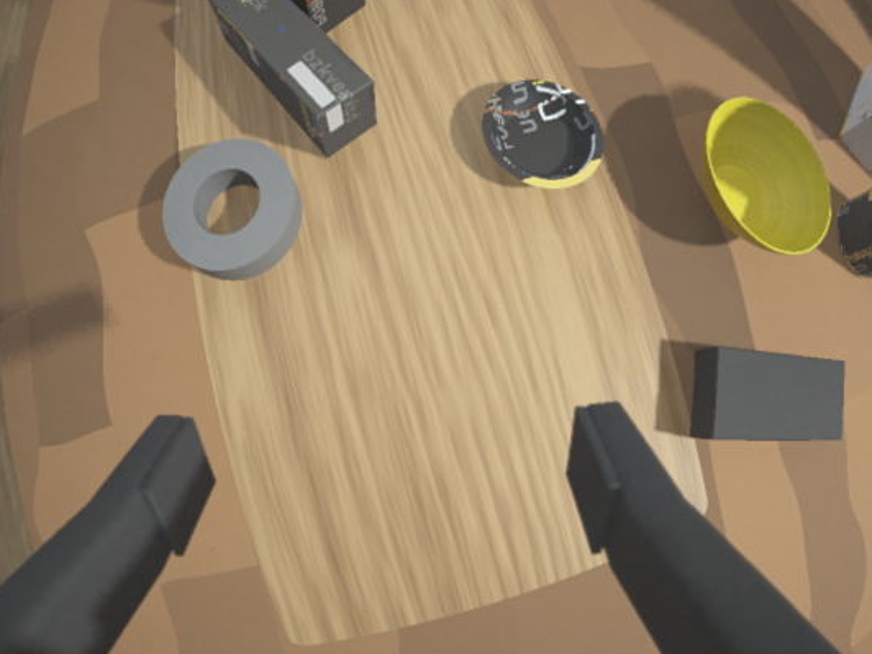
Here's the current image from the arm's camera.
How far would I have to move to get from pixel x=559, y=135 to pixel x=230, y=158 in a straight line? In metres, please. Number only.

0.161

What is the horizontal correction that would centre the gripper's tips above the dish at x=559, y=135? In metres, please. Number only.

0.152

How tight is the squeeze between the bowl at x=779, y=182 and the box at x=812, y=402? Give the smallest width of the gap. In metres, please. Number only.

0.048

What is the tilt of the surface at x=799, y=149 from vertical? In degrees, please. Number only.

23

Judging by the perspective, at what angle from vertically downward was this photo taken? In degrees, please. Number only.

9

